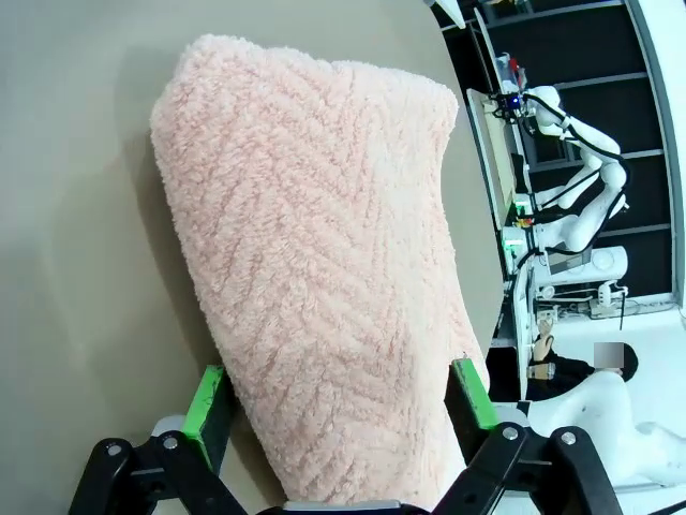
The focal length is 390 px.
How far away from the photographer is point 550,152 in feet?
12.256

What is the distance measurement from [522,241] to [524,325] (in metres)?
0.450

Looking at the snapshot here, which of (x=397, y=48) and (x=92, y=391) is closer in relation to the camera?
(x=92, y=391)

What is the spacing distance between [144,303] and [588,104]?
457.8cm

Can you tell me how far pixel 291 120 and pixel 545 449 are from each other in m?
0.120

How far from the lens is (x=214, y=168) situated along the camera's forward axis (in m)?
0.103

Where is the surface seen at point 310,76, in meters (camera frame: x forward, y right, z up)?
(0.111, -0.010, 0.058)

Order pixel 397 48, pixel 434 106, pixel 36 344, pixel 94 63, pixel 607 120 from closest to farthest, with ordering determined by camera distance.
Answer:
pixel 36 344 < pixel 94 63 < pixel 434 106 < pixel 397 48 < pixel 607 120

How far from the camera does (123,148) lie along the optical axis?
0.412 ft

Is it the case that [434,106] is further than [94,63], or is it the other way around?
[434,106]

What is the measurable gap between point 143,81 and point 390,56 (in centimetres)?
31.8

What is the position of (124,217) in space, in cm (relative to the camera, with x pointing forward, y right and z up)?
(12.5, -7.9, 1.7)

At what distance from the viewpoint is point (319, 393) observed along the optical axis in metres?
0.118

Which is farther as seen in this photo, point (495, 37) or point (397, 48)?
point (495, 37)

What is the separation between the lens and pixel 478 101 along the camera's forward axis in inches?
58.74

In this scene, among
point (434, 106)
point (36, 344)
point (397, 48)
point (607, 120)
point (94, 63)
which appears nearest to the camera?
point (36, 344)

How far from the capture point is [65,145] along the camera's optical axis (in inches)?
4.13

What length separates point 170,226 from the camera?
0.469 ft

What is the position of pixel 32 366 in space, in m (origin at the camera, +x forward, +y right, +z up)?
(0.089, -0.095, -0.032)

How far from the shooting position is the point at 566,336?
373.5cm

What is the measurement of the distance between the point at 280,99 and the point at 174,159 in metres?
0.035

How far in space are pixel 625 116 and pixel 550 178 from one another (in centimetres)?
117.3

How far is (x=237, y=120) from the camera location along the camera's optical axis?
0.332 feet
